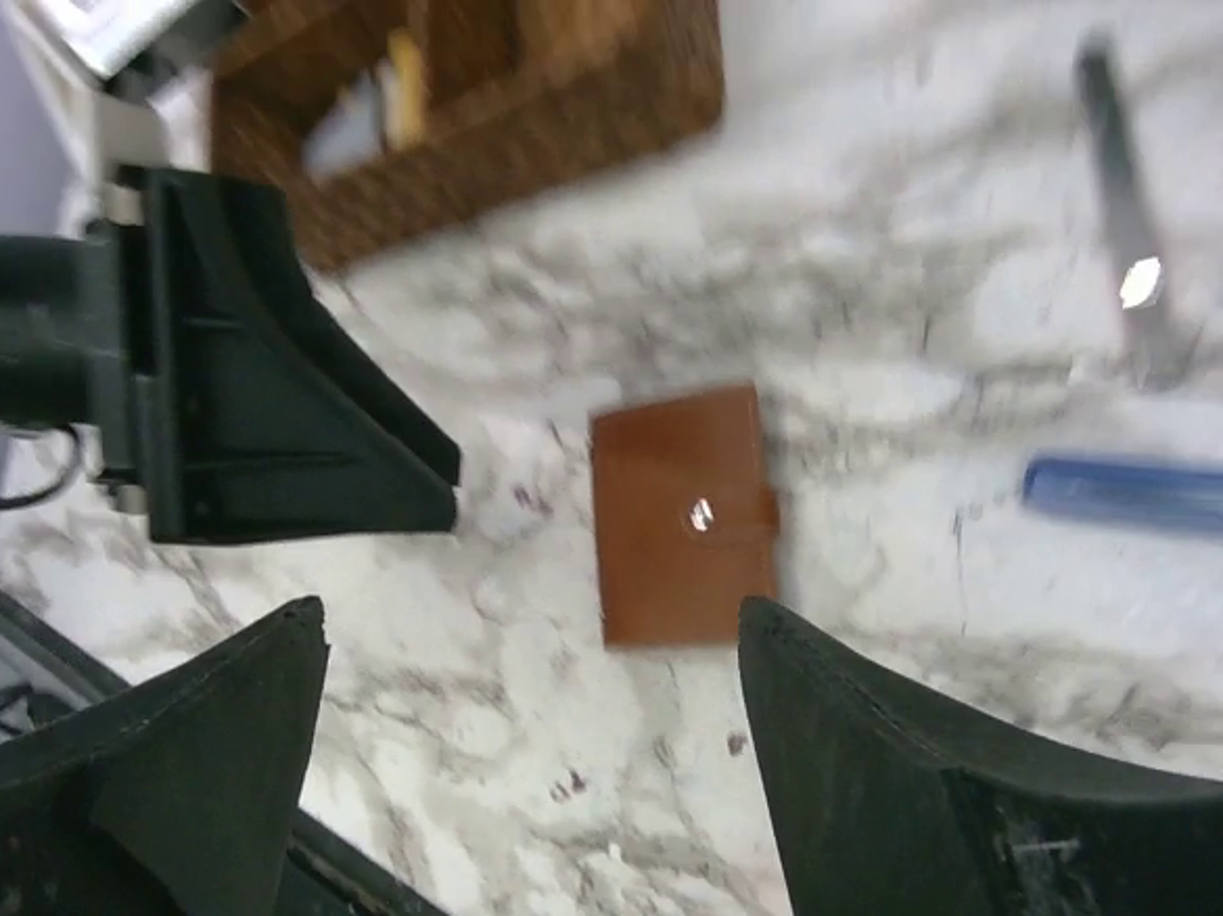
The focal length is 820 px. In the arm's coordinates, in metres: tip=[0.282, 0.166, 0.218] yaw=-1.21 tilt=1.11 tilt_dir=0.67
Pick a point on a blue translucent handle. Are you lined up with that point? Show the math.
Blue translucent handle: at (1136, 492)
Spot straight below the gripper: (823, 622)
Gap right in the picture ≈ 0.106 m
Gap up in the picture ≈ 0.039 m
Picture right, in the arm's axes = (cos(yaw), sin(yaw)) = (cos(-1.21), sin(-1.21)) = (0.353, -0.936)
Picture up, in the arm's axes = (-sin(yaw), cos(yaw)) = (0.936, 0.353)
Move = gap right · picture right + gap up · picture up = 0.106 · (0.353, -0.936) + 0.039 · (0.936, 0.353) = (0.074, -0.085) m
New position = tip + move = (0.282, 0.166) + (0.074, -0.085) = (0.356, 0.081) m
Length of the move = √(0.074² + (-0.085)²) = 0.113 m
Lined up (within 0.02 m)? 0.113 ≥ 0.02, so no
